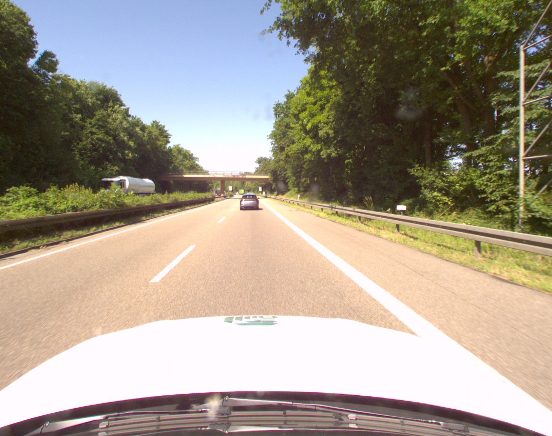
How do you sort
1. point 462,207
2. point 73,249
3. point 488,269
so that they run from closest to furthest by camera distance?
1. point 488,269
2. point 73,249
3. point 462,207

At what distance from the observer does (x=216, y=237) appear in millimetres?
11357

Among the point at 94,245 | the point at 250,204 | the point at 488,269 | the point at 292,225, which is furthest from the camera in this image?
the point at 250,204

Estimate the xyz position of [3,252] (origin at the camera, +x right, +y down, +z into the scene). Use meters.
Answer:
(-6.99, 0.87, 7.91)

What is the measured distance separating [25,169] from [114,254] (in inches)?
1361

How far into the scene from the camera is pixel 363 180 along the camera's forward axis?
2480 cm

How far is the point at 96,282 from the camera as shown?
5.58 meters

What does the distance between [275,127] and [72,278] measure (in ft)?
131

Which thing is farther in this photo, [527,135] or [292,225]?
[292,225]

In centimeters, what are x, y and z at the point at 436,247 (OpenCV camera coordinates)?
(404, 71, 891)

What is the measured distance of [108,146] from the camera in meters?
50.8

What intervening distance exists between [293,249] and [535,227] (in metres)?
6.59

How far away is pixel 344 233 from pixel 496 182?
16.1ft

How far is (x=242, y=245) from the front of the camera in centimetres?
970

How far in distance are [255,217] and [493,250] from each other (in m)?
14.2

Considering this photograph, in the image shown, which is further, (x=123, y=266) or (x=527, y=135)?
(x=527, y=135)

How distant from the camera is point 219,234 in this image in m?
12.2

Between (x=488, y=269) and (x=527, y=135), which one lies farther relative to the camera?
(x=527, y=135)

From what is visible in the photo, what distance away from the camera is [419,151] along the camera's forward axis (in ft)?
56.9

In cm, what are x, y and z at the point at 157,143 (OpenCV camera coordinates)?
(-2813, -1732, 7408)

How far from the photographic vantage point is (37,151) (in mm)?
35500

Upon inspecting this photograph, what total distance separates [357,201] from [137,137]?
161ft

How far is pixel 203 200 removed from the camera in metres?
46.1
